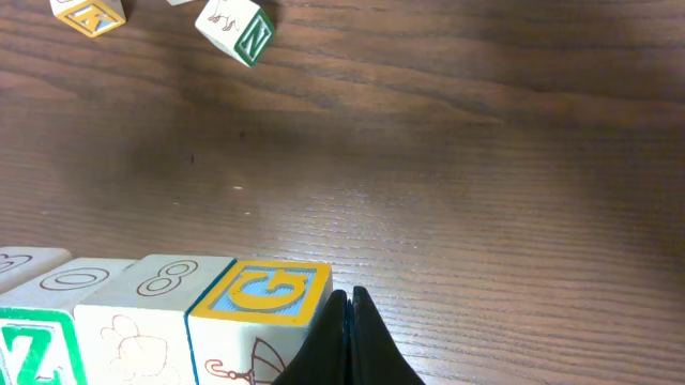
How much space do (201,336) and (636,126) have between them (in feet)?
0.792

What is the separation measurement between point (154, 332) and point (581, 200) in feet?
0.711

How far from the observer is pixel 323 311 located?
0.078 m

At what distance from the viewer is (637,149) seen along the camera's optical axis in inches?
7.64

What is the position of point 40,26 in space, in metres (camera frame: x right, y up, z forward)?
(-0.221, 0.122, 0.255)

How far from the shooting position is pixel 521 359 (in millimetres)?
194

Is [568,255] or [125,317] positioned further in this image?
[568,255]

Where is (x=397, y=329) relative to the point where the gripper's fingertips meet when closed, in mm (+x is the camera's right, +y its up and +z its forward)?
(35, -47, 110)

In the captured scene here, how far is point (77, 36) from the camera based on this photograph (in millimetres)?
250

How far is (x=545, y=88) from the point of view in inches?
8.00

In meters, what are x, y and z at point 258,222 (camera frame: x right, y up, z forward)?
(-0.051, -0.020, 0.221)

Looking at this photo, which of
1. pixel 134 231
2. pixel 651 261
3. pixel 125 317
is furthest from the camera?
pixel 134 231

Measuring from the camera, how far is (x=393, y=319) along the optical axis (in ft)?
0.674

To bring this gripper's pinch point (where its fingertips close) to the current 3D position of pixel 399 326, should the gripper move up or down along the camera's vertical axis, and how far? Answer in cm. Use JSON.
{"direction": "down", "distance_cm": 4.5}

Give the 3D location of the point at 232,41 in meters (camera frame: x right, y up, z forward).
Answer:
(-0.062, 0.087, 0.200)

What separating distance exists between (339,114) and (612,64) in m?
0.161

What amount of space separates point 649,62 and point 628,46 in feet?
0.047

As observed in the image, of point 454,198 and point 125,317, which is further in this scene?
point 454,198

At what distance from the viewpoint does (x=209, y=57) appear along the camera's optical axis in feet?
0.768

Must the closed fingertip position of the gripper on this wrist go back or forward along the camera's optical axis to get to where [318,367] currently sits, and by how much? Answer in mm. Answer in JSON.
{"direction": "back", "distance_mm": 38}

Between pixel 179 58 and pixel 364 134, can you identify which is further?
pixel 179 58

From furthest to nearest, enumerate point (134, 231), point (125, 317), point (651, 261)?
1. point (134, 231)
2. point (651, 261)
3. point (125, 317)

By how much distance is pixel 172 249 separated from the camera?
0.746 feet

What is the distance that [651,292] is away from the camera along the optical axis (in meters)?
0.188

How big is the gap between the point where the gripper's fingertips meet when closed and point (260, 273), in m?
0.026

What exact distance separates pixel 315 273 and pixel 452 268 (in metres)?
0.128

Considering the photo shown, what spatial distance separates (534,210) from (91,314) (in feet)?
0.684
